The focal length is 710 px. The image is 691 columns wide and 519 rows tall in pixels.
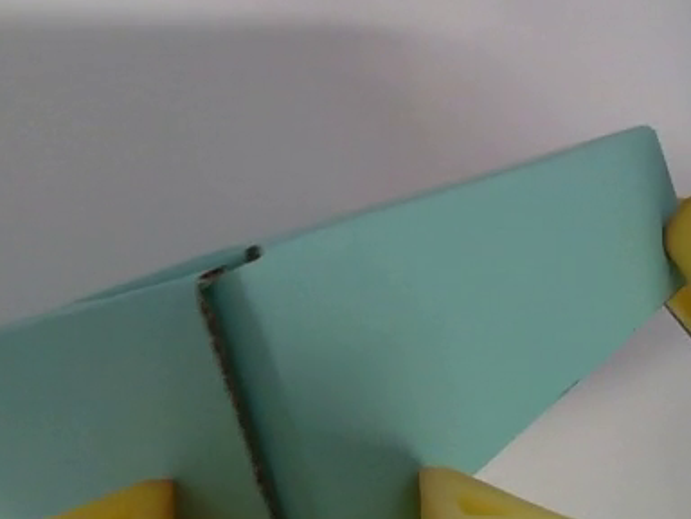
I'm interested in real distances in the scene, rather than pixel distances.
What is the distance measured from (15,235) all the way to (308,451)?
0.113m

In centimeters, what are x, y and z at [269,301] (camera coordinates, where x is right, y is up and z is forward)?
(-0.9, -0.5, 8.0)

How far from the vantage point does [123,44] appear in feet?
0.632

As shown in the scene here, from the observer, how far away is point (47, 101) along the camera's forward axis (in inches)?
6.78

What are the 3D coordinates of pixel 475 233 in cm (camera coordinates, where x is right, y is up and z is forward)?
(2.1, 0.4, 11.7)

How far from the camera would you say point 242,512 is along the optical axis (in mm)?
83

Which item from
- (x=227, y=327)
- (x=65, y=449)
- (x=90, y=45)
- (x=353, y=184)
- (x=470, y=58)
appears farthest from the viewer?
(x=470, y=58)

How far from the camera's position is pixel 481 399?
109 millimetres

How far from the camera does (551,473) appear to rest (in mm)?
335

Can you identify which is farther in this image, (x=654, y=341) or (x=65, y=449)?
(x=654, y=341)

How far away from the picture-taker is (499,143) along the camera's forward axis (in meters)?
0.350

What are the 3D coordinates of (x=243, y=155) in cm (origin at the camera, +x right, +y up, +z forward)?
(-3.2, 3.3, 22.1)

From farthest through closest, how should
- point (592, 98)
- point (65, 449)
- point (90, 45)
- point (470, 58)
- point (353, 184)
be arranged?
point (592, 98) > point (470, 58) > point (353, 184) > point (90, 45) > point (65, 449)

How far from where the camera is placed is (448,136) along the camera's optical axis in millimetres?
317

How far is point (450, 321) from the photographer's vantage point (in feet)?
0.348

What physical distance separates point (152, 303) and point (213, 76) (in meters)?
0.148

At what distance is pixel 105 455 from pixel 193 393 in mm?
27

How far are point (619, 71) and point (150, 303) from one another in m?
0.476

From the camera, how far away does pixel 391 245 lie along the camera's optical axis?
0.099 meters

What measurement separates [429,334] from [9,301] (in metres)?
0.106

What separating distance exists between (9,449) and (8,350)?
0.072 feet

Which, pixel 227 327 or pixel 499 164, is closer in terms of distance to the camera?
pixel 227 327
